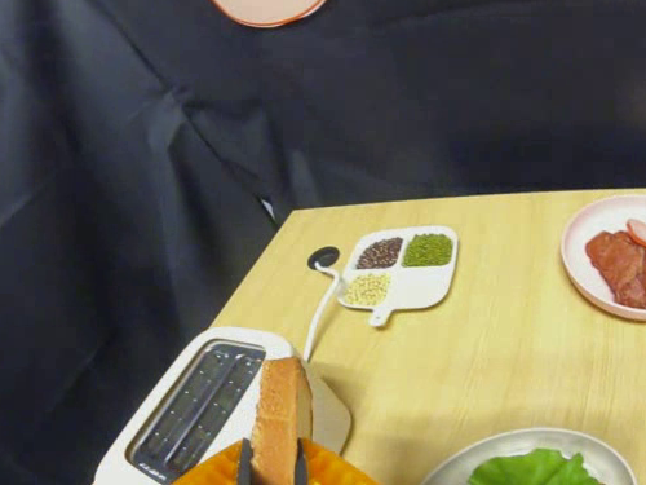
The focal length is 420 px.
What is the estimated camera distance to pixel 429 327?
1.578 ft

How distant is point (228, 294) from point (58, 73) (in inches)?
32.03

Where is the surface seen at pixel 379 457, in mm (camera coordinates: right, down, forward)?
(61, 238, 364)

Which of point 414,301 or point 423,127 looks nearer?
point 414,301

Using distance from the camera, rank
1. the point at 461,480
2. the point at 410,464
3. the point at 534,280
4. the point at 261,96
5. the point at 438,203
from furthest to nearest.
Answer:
the point at 261,96 > the point at 438,203 > the point at 534,280 > the point at 410,464 > the point at 461,480

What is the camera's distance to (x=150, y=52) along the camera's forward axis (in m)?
0.915

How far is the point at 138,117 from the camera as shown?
937 millimetres

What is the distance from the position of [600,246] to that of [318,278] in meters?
0.410

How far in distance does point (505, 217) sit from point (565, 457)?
0.400 metres

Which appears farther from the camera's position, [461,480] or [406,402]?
[406,402]

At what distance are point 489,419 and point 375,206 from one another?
493 mm

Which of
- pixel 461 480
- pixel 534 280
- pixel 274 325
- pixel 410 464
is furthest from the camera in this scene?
pixel 274 325

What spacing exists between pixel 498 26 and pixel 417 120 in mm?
272

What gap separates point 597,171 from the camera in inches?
23.64

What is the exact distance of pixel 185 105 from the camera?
38.46 inches

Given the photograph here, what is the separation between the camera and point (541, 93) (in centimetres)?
56.7

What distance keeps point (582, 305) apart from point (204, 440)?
410 mm

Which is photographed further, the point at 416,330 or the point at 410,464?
the point at 416,330

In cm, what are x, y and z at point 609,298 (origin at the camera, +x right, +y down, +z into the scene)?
(31.7, 6.1, 38.6)

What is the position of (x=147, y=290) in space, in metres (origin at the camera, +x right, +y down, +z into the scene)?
(-0.454, 0.139, 1.030)

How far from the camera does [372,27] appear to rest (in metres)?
0.633

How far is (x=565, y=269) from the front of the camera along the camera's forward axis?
458mm

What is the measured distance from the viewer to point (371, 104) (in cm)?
77.5
